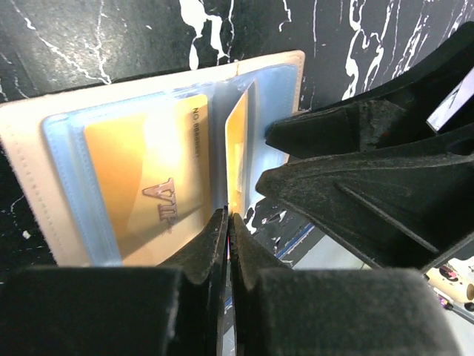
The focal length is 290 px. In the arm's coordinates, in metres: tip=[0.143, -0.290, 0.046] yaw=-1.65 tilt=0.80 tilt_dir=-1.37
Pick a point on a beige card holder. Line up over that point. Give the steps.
Beige card holder: at (24, 142)
Spot straight below the gripper: (199, 195)
Gap right in the image ≈ -0.064 m
Gap up in the image ≈ 0.058 m
Image right, in the arm's axes = (cos(yaw), sin(yaw)) = (cos(-1.65), sin(-1.65)) = (-0.079, -0.997)
Image up, in the arm's axes = (-sin(yaw), cos(yaw)) = (0.997, -0.079)
Move = gap right × image right + gap up × image up = -0.064 × (-0.079, -0.997) + 0.058 × (0.997, -0.079) = (0.063, 0.059) m
Target = tip + move = (0.143, -0.290) + (0.063, 0.059) = (0.206, -0.231) m
Length of the move = √(0.063² + 0.059²) = 0.086 m
Already lined up (within 0.02 m)? 0.086 ≥ 0.02, so no
